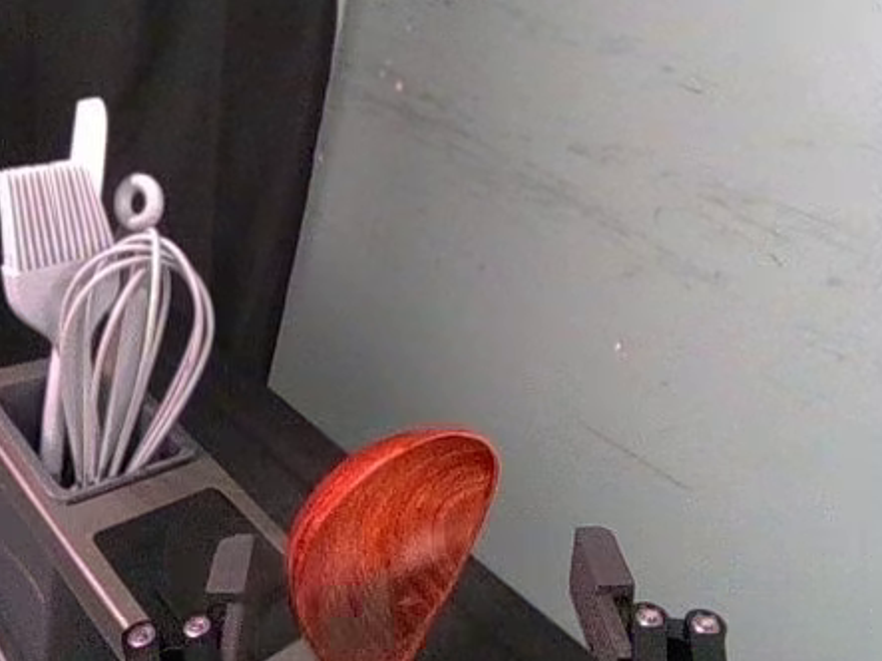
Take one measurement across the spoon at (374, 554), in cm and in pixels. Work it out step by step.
Physical size ≈ 6.3 cm
Edge pixels: (321, 660), (438, 429)
Size in the image = √((438 − 321)² + (660 − 429)²) = 259 px
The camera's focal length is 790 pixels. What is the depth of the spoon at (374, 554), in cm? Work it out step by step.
Distance = focal length × physical size / size in the image = 790 × 6.3 / 259 = 19.2 cm
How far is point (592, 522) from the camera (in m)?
0.776
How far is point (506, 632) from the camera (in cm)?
45.0
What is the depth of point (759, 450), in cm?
65.8
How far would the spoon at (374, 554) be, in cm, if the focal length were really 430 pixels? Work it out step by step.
Distance = focal length × physical size / size in the image = 430 × 6.3 / 259 = 10.5 cm
